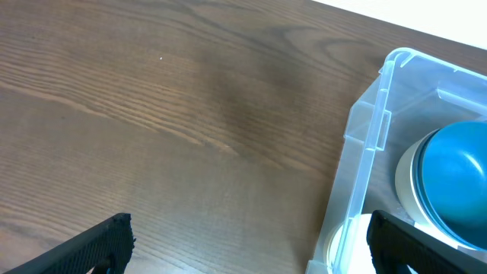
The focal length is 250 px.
Operator: Check whether the blue bowl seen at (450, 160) sits less than 11 in away from the jaw tips. Return a boolean.
Robot: false
